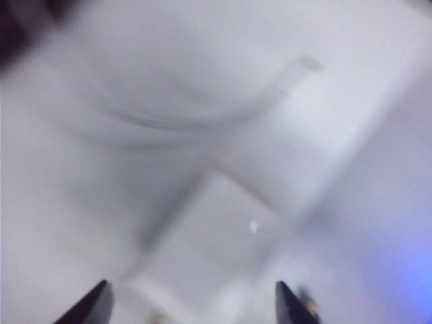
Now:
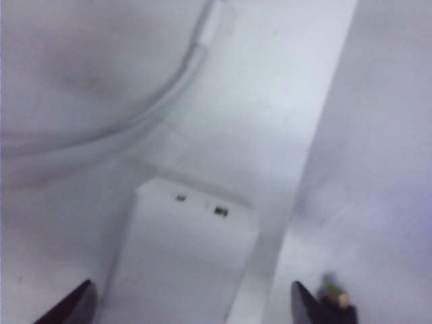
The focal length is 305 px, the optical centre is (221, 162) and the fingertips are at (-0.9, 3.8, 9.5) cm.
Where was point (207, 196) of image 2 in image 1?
[247, 190]
